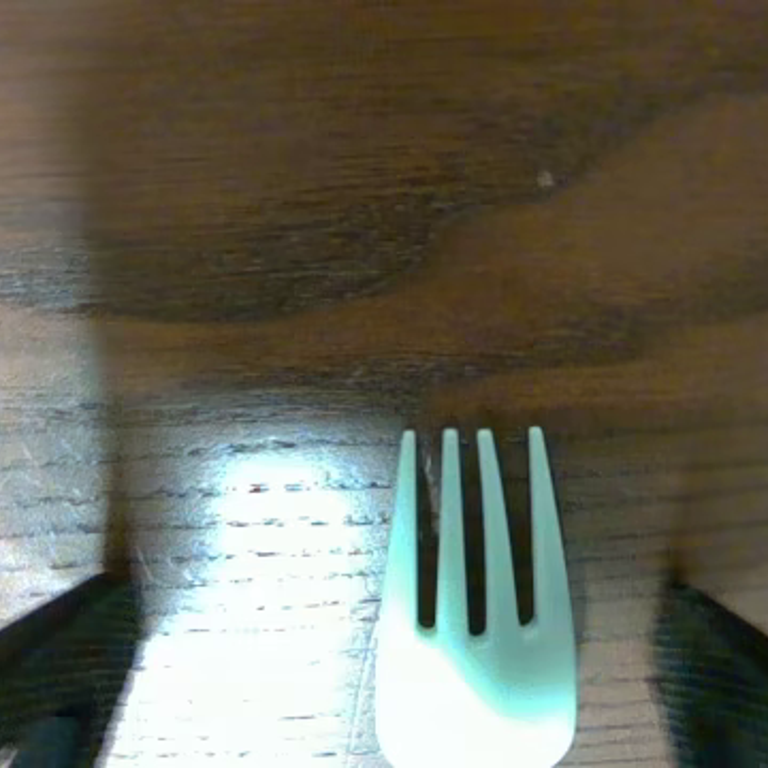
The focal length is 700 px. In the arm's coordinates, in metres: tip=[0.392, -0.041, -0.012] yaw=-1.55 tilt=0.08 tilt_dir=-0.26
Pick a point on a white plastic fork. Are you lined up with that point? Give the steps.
White plastic fork: pixel (474, 696)
Where the gripper would land: (389, 635)
Error right in the picture ≈ 0.011 m
Error up in the picture ≈ -0.001 m
Picture right, in the arm's axes = (cos(yaw), sin(yaw)) = (cos(-1.55), sin(-1.55)) = (0.021, -1.000)
Picture up, in the arm's axes = (-sin(yaw), cos(yaw)) = (1.000, 0.021)
Move = error right · picture right + error up · picture up = 0.011 · (0.021, -1.000) + (-0.001) · (1.000, 0.021) = (-0.001, -0.011) m
Goal = tip + move = (0.392, -0.041) + (-0.001, -0.011) = (0.391, -0.052) m
Length of the move = √((-0.001)² + (-0.011)²) = 0.011 m
Lined up (within 0.02 m)? 0.011 < 0.02, so yes
